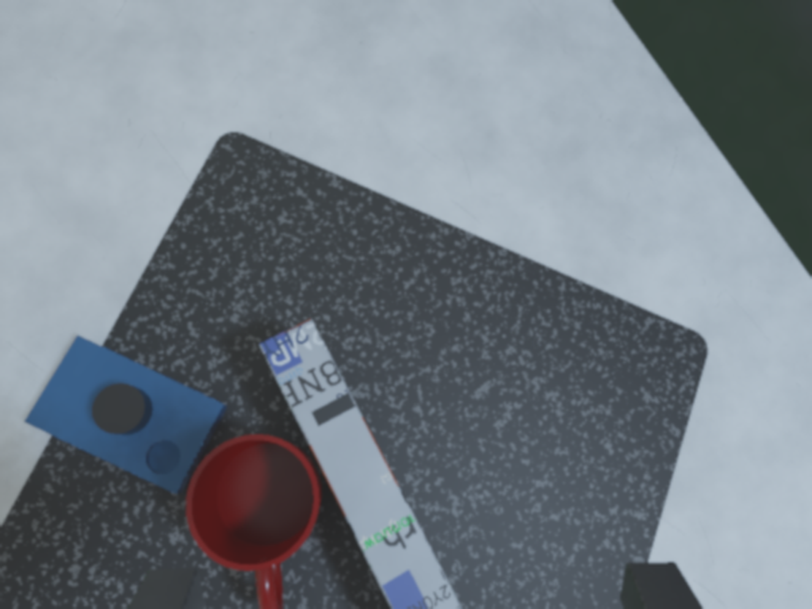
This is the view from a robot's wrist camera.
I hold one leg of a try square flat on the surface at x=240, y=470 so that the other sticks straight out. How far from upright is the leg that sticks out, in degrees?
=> about 0°
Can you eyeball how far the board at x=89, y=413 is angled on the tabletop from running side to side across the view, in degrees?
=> about 25°
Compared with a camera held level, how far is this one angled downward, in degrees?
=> about 75°
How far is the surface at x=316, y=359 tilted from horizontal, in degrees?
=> about 0°
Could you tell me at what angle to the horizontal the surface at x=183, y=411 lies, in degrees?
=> about 0°
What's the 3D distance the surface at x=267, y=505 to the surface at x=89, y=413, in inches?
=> about 5 inches
